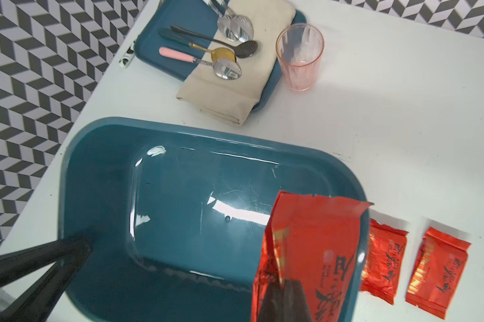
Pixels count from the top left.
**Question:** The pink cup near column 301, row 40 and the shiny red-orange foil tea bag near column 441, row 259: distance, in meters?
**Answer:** 0.373

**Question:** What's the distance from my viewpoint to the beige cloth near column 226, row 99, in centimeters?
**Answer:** 39.1

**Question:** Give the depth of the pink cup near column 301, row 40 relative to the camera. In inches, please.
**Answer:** 14.6

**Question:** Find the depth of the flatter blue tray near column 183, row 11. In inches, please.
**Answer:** 18.6

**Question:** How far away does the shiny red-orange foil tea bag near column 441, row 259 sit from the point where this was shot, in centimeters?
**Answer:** 30.7

